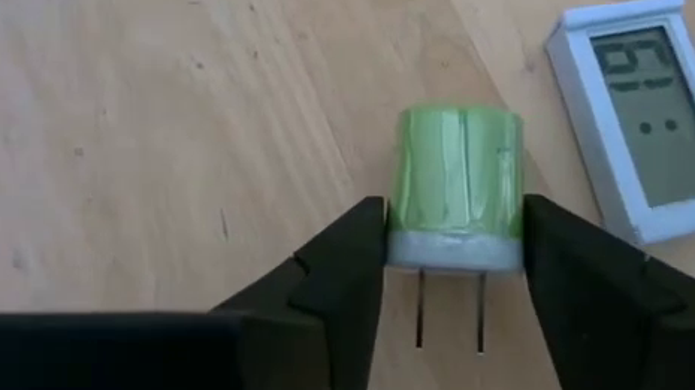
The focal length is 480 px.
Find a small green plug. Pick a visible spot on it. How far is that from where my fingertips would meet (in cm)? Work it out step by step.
Where the fingertips would meet: pixel (451, 214), depth ≈ 10.9 cm
Small green plug: pixel (458, 184), depth ≈ 9.6 cm
Forward = object depth - fingertip depth = 9.6 - 10.9 = -1.3 cm
Right of the fingertips ≈ 0.0 cm
Down from the fingertips ≈ -0.8 cm
Total distance = sqrt(forward^2 + right^2 + down^2) = sqrt((-1.3)^2 + 0.0^2 + (-0.8)^2) = 1.5 cm
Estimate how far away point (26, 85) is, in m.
0.13
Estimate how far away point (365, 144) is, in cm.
13.2
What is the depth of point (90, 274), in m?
0.12
